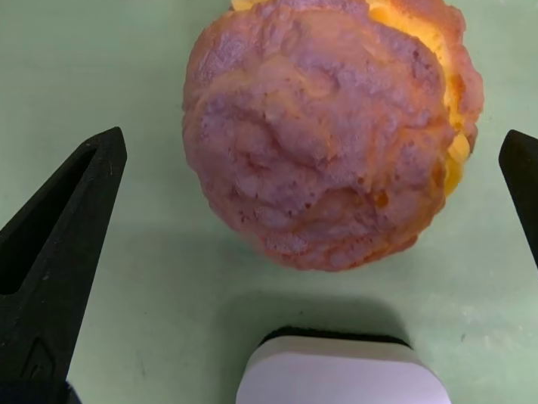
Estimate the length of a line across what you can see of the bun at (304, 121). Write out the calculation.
Real size ≈ 7.1 cm
Edges: (186, 157), (475, 70)
Size in the image = √((475 - 186)² + (157 - 70)²) = 302 px
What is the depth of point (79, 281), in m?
0.09
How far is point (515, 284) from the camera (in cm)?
15.4
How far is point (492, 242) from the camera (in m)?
0.15
